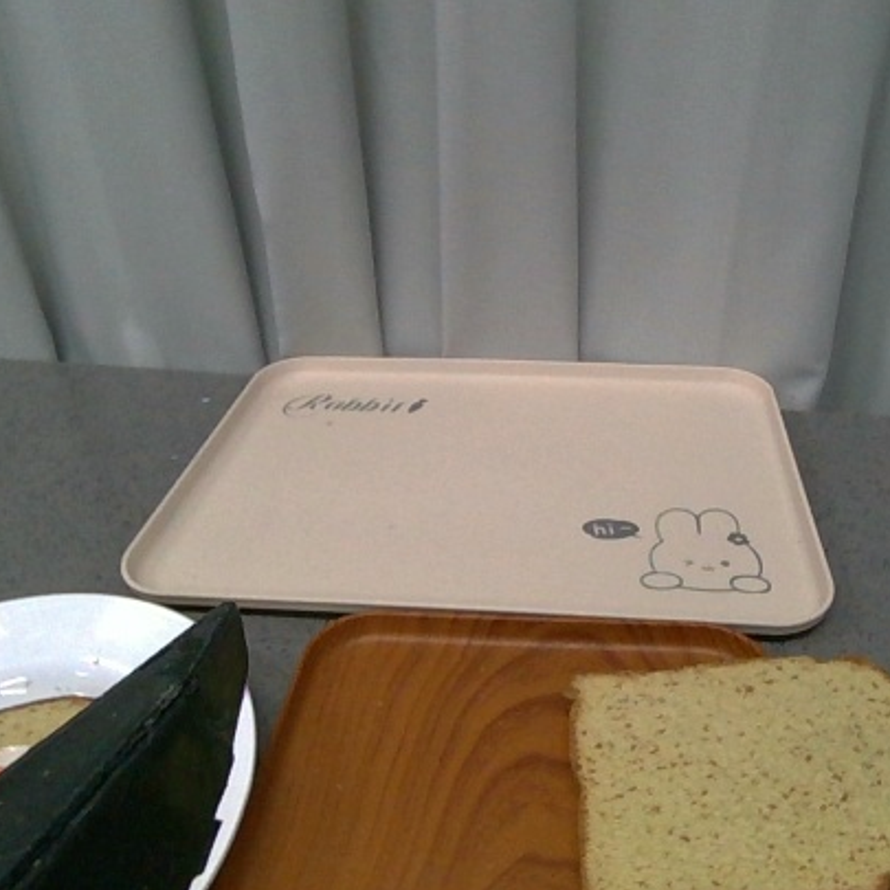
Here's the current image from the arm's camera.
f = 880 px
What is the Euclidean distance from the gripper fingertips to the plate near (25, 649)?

The plate near (25, 649) is 40.2 centimeters away.

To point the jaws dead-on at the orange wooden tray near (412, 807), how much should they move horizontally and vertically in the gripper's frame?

Shift 5.2 centimeters left and 24.3 centimeters down.

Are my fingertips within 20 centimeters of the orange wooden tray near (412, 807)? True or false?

False

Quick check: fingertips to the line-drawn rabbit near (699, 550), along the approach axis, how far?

Roughly 31.6 centimeters ahead of the tips.

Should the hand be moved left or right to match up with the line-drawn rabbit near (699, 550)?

Right, that's it.

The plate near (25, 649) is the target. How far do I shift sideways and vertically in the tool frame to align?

In the tool frame, pointing the fingers straight at the plate near (25, 649) calls for a shift of 24.2 centimeters left and 22.8 centimeters down.

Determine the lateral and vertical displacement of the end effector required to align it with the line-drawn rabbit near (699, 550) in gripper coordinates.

Move the gripper 9.3 centimeters right and 23.7 centimeters down.

